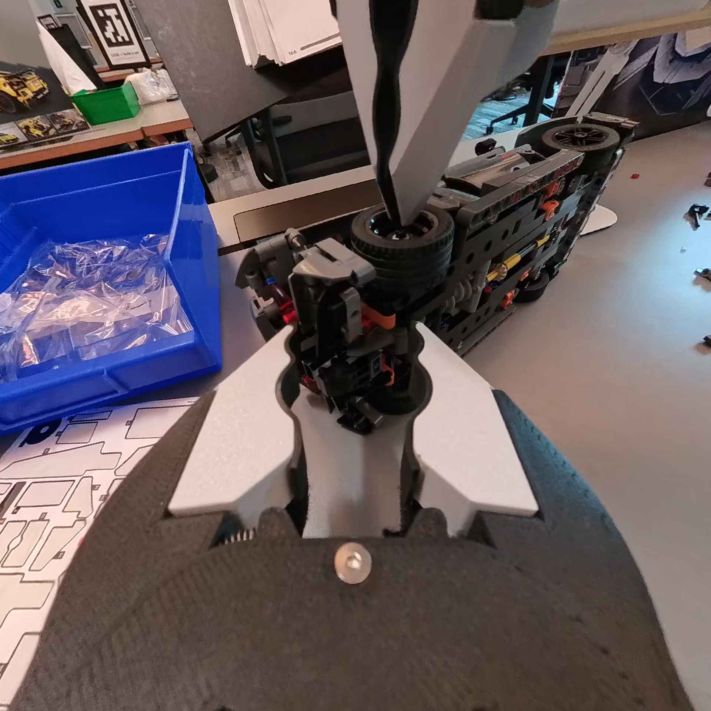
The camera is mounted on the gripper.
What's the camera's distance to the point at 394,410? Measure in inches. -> 7.8
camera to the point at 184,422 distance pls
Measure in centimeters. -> 8.1
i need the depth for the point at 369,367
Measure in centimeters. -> 15.2
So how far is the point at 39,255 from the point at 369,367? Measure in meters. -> 0.420
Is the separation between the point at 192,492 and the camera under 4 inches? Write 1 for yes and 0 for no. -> 1
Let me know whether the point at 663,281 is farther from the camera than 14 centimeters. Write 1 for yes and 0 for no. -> 1
